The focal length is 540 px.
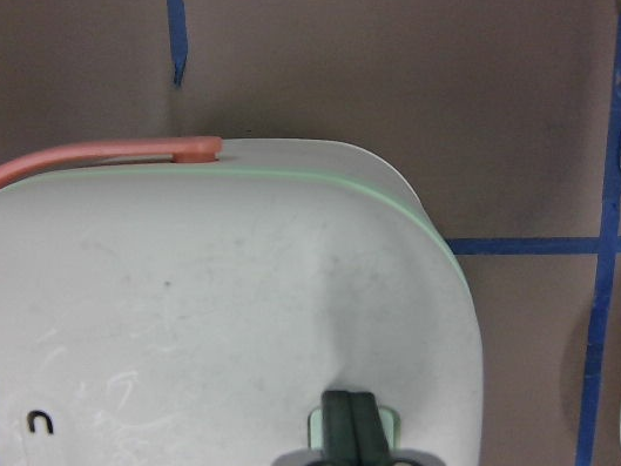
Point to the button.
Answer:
(315, 429)

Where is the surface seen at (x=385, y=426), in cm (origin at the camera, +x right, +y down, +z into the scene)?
(2.1, 5.3, 14.9)

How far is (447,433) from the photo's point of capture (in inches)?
6.09

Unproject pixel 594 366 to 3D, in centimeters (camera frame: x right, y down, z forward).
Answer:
(17.5, 8.2, 33.2)

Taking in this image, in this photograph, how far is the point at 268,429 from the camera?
152mm

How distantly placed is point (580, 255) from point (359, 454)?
0.782 feet

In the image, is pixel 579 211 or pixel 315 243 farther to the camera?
pixel 579 211

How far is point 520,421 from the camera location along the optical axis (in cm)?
34.8

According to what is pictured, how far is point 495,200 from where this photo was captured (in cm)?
31.1

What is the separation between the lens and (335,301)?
0.468ft

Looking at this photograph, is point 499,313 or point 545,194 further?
point 499,313

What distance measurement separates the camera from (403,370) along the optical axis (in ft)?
0.484

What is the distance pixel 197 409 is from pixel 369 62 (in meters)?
0.214

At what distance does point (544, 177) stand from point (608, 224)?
1.84 inches

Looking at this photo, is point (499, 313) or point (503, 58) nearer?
point (503, 58)

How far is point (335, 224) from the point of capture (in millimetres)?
143

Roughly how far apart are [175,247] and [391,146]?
192mm

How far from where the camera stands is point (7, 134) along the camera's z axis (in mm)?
334
